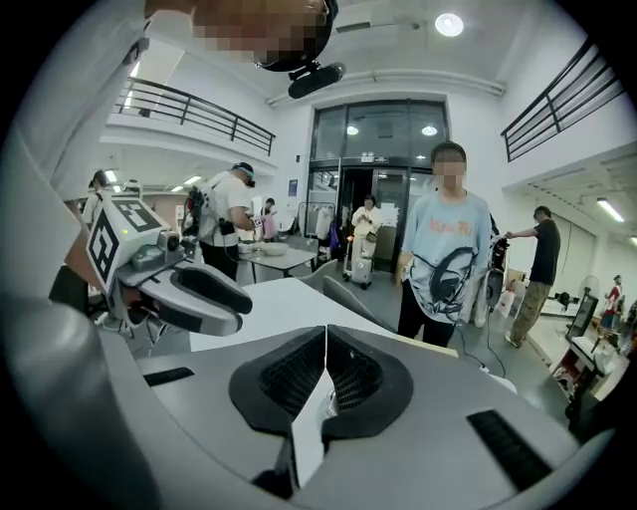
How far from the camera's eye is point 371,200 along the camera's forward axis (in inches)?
104.45

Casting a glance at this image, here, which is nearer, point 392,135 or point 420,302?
point 420,302

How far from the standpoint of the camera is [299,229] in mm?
3982

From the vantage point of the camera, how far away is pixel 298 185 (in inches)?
151.22

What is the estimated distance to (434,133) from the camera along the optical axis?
7.872 ft

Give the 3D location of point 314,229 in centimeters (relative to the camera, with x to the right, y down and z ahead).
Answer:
(-28.7, -63.8, 383.3)

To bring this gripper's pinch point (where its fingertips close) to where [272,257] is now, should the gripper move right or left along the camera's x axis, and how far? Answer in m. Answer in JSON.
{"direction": "left", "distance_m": 0.500}

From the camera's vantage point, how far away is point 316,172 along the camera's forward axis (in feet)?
12.640

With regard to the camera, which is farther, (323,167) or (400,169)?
(323,167)

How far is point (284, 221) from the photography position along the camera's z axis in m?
4.057

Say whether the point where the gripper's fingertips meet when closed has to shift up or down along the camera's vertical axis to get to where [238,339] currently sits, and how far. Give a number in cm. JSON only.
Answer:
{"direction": "down", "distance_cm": 21.8}

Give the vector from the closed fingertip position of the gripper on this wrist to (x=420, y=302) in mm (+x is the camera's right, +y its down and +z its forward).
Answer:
(490, 190, 566)

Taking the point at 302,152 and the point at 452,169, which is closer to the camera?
the point at 452,169

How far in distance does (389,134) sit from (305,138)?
219.8 centimetres

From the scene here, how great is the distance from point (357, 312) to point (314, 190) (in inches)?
153.23

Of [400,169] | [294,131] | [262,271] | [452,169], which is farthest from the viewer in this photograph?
[294,131]

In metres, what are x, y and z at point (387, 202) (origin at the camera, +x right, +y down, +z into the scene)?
(1.437, -1.191, 3.228)

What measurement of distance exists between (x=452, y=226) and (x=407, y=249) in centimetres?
28.4

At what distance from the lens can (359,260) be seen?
2538 mm

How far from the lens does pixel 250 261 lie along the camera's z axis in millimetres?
1240

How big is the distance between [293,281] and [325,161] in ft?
12.349

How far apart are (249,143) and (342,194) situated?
2.915 meters

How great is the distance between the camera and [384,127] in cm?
285.2

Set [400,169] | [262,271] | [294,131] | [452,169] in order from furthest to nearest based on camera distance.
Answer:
[294,131], [400,169], [262,271], [452,169]

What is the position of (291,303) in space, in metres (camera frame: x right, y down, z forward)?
(-0.154, 0.222, 0.656)

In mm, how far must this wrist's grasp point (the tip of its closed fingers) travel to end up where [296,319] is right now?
496

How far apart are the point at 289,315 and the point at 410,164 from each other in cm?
376.7
